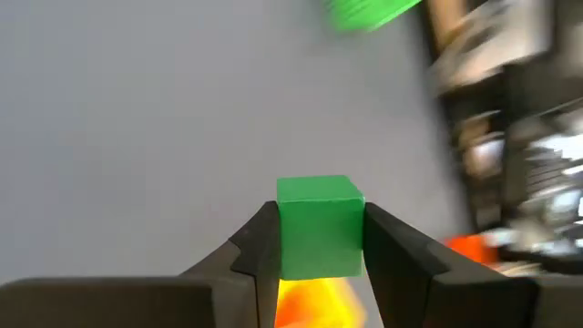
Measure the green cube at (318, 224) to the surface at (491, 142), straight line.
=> ~57.5 centimetres
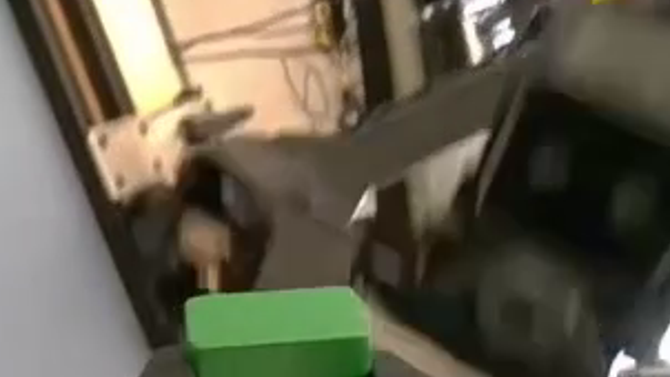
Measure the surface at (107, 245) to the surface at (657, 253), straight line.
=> ~40.1 centimetres
